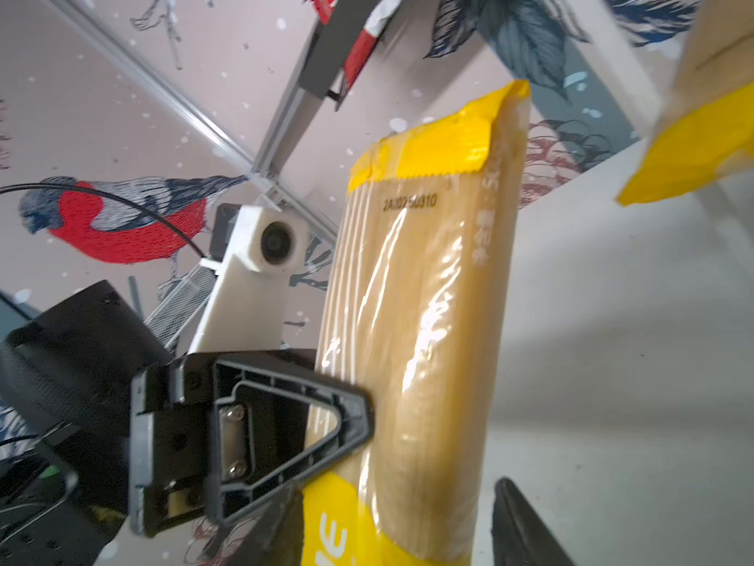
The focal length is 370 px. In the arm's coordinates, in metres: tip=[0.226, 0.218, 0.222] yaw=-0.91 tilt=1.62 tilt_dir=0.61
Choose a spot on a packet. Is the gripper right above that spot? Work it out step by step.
Packet: pixel (421, 333)
Going straight down, the gripper lands: below the picture
Error right in the picture ≈ 0.025 m
Error up in the picture ≈ 0.032 m
Picture right, in the arm's axes = (cos(yaw), sin(yaw)) = (cos(-0.91), sin(-0.91)) = (0.614, -0.790)
Picture up, in the arm's axes = (-sin(yaw), cos(yaw)) = (0.790, 0.614)
Move = error right × picture right + error up × picture up = 0.025 × (0.614, -0.790) + 0.032 × (0.790, 0.614) = (0.041, 0.000) m
New position = tip + move = (0.226, 0.218) + (0.041, 0.000) = (0.267, 0.218) m
Distance to move = √(0.041² + 0.000²) = 0.041 m
Lined up (within 0.02 m)? 0.041 ≥ 0.02, so no
